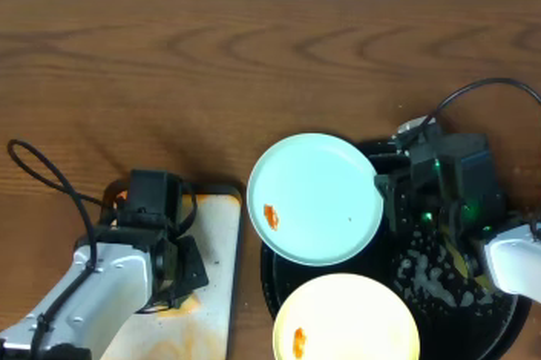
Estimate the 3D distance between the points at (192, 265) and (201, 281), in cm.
2.1
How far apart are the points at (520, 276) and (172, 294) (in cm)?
40.4
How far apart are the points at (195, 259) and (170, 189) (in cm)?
12.1
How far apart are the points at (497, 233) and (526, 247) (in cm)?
6.5
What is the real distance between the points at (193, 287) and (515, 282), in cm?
37.5
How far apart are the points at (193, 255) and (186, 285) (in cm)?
3.8
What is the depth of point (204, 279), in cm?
83.4
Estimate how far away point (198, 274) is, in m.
0.834
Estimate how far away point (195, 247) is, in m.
0.838
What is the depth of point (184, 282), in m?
0.832
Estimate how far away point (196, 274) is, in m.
0.834
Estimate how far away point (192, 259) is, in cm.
83.6
